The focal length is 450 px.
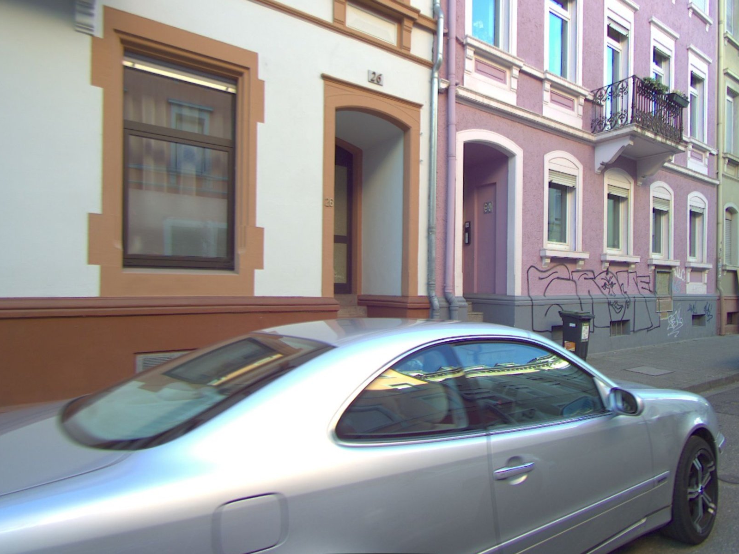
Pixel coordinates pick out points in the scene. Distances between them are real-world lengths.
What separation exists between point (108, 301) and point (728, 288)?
1660 centimetres

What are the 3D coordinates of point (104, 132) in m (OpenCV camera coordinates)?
(-2.64, -1.38, 4.63)

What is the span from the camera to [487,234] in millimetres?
8715

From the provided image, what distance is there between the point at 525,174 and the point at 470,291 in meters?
2.32

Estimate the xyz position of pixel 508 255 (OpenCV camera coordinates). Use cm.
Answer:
(251, -37, 812)

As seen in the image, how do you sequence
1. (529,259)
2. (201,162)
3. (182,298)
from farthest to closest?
(201,162), (529,259), (182,298)

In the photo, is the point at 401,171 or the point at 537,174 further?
the point at 537,174

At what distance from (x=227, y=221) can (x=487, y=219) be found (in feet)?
16.7

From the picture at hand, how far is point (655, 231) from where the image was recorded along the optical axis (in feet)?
38.5

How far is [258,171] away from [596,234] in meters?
7.42

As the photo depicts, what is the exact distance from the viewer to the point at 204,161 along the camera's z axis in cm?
966

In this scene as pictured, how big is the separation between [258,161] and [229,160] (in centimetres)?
37

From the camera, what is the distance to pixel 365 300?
758 centimetres

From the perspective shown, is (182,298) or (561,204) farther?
(561,204)

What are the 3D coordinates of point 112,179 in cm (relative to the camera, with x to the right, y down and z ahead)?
(-261, -95, 471)

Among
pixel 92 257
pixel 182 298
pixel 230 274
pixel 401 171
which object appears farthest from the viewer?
pixel 401 171

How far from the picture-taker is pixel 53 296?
173 inches

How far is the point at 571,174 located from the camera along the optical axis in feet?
30.2

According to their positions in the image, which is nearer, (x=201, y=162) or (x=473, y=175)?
(x=473, y=175)

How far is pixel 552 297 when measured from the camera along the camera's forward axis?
8666 mm

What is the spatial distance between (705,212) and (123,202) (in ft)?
48.5

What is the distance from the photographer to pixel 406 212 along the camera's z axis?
6.82 meters

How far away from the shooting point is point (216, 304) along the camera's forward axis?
202 inches
